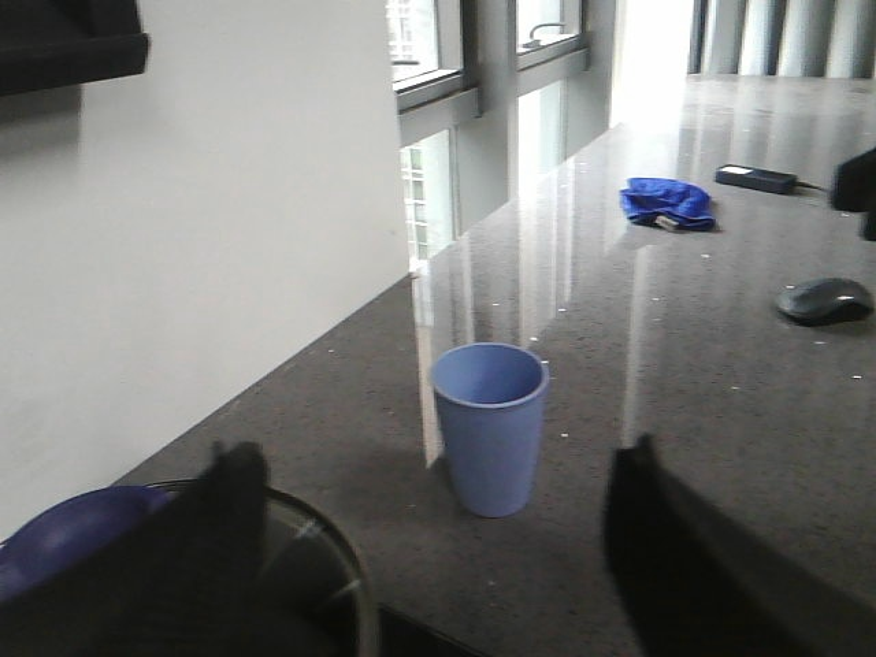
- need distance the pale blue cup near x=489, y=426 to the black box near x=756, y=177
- 90.9 cm
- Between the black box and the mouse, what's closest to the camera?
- the mouse
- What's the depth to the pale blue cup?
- 43.1 cm
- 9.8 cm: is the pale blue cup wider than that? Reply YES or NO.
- NO
